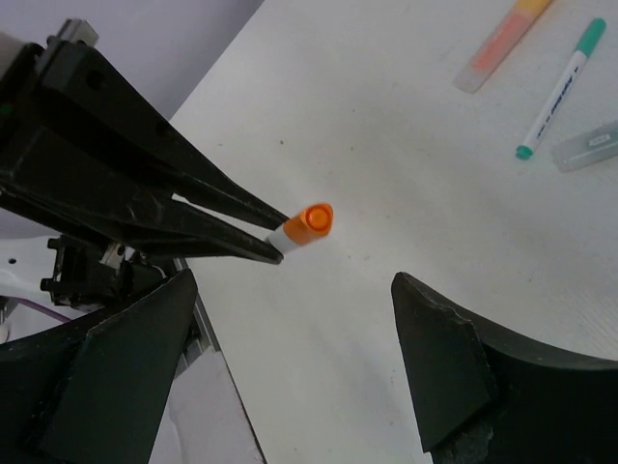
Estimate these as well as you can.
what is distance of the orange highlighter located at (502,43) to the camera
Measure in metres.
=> 0.332 m
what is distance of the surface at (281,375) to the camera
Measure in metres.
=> 0.384 m
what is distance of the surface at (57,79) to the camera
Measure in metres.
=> 0.137 m
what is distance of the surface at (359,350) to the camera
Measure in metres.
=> 0.345 m
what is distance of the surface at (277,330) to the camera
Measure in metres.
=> 0.402 m
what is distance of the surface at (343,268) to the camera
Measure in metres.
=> 0.378 m
